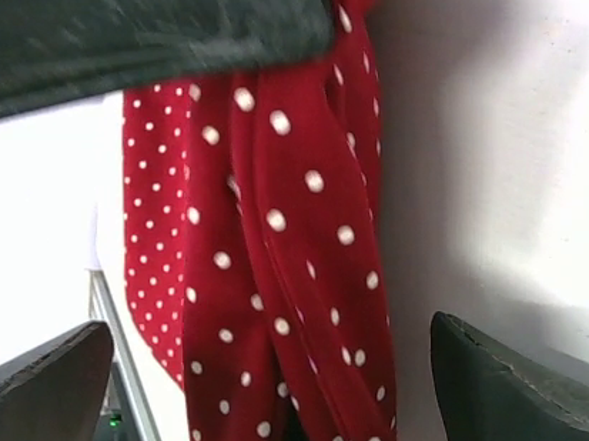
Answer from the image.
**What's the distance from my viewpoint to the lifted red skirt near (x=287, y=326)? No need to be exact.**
The camera is 5 inches from the lifted red skirt near (x=287, y=326).

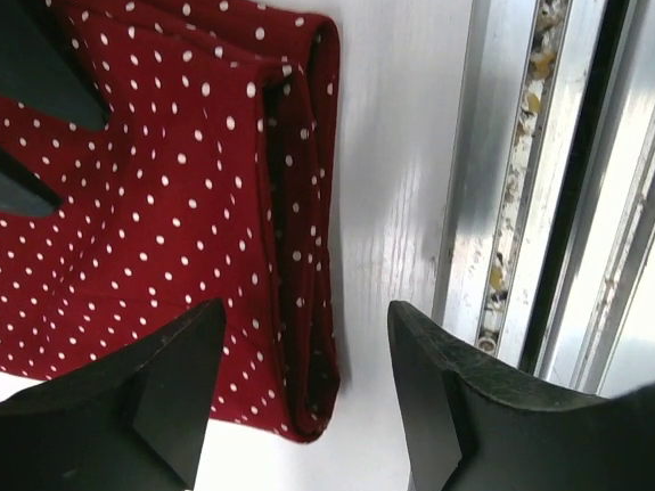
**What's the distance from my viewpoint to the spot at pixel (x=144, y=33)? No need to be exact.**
The camera is 6 inches from the spot at pixel (x=144, y=33).

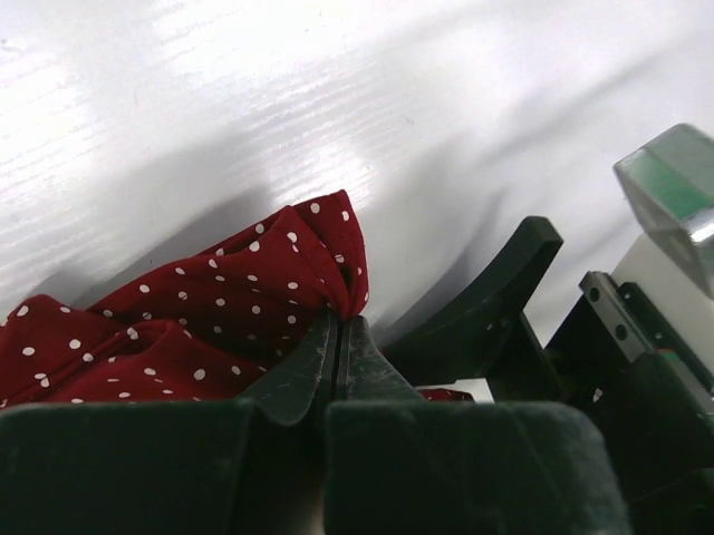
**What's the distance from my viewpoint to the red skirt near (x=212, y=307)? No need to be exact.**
The camera is 6 inches from the red skirt near (x=212, y=307).

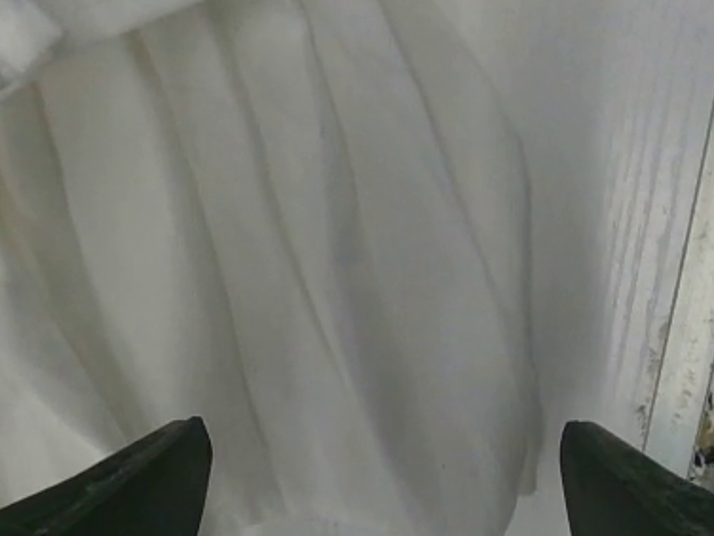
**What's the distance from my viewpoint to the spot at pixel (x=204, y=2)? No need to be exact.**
The camera is 6 inches from the spot at pixel (x=204, y=2).

